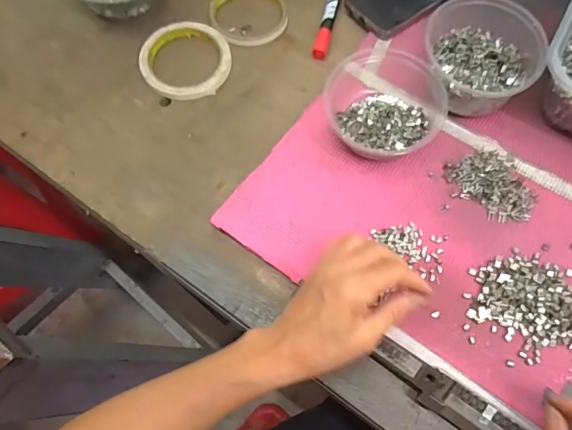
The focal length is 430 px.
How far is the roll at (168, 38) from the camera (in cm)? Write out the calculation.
Edge pixels: (138, 61), (232, 61)
Real span ≈ 10.4 cm
Span in the image = 232 - 138 = 94 px
Distance = focal length × real span / span in the image = 430 × 10.4 / 94 = 47.6 cm
